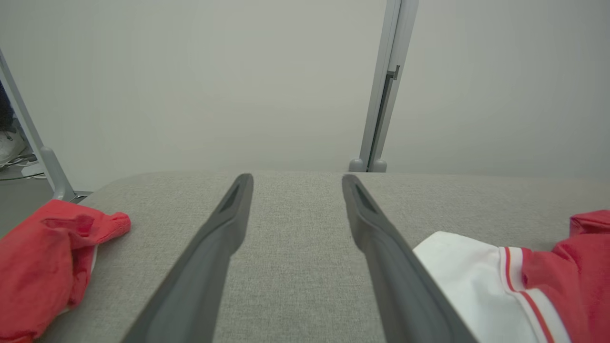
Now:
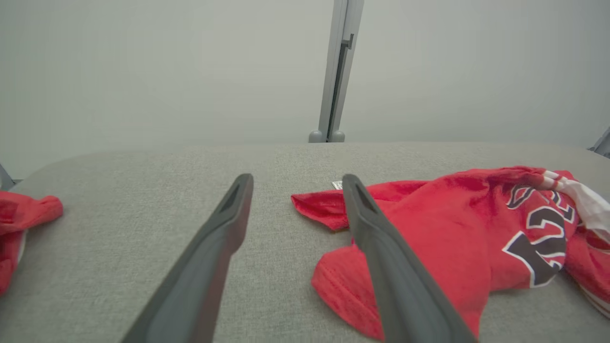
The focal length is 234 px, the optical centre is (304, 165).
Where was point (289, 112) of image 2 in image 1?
[331, 139]
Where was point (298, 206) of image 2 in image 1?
hidden
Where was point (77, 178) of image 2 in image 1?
[142, 196]
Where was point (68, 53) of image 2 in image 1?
[137, 81]
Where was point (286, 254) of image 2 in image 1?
[346, 291]
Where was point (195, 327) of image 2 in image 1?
on the gripper
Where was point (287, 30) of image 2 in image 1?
[334, 63]
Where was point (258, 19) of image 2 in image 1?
[308, 53]
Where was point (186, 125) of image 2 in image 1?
[233, 148]
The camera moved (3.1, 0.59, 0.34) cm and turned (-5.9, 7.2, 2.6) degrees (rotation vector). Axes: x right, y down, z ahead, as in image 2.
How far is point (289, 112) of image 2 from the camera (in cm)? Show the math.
Same point in image 1: (331, 139)
Lens distortion: small
With the camera's turn undone = (331, 139) rotated by (5.9, -7.2, -2.6) degrees = (300, 114)
Shift in x = 300 − 289 = 11 px
Pixels from centre = 300 − 304 = -4 px
Depth = (focal length × move right − pixels from centre × move ahead) ÷ shift = (234 × 3.1 − (-4) × 0.34) ÷ 11 = (725.4 − (-1.36)) ÷ 11 = 726.76 ÷ 11 = 66.1 cm
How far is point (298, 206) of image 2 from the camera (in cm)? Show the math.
Same point in image 1: hidden, so can't triangulate
Depth by eye ≈ 24.8 cm
